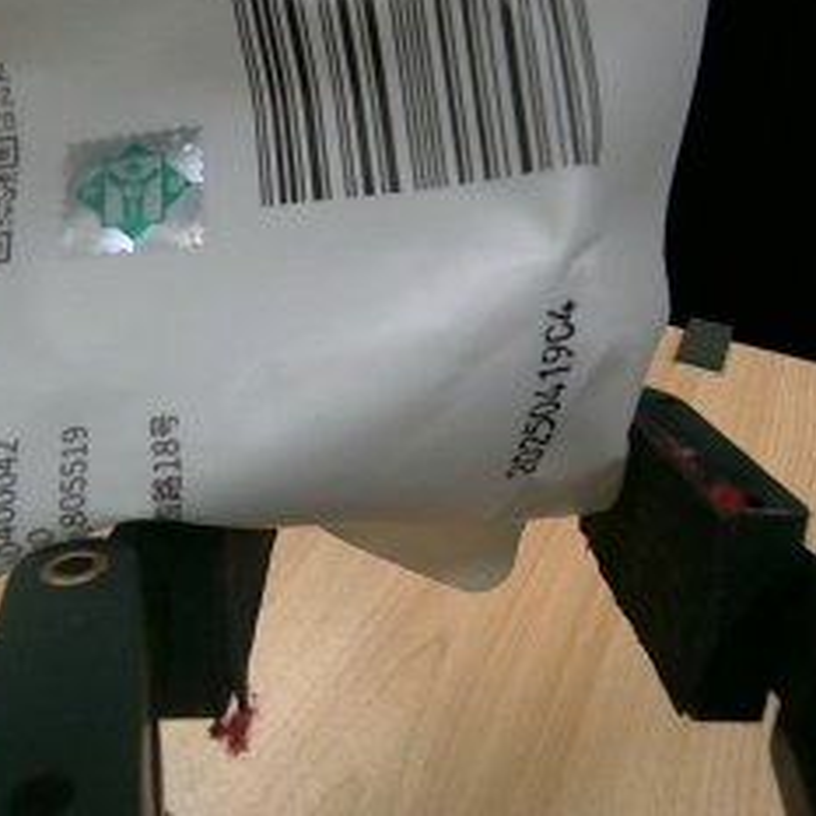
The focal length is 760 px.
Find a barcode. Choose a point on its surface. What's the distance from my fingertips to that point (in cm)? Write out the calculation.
Where the fingertips would meet: at (422, 446), depth ≈ 11.4 cm
Barcode: at (422, 71), depth ≈ 6.3 cm
Ahead = object depth - fingertip depth = 6.3 - 11.4 = -5.1 cm
Right of the fingertips ≈ -0.4 cm
Down from the fingertips ≈ -3.4 cm
Straight-line distance = sqrt(ahead^2 + right^2 + down^2) = sqrt((-5.1)^2 + (-0.4)^2 + (-3.4)^2) = 6.1 cm
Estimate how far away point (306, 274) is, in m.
0.06
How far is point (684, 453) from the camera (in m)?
0.08
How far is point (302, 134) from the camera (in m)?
0.06
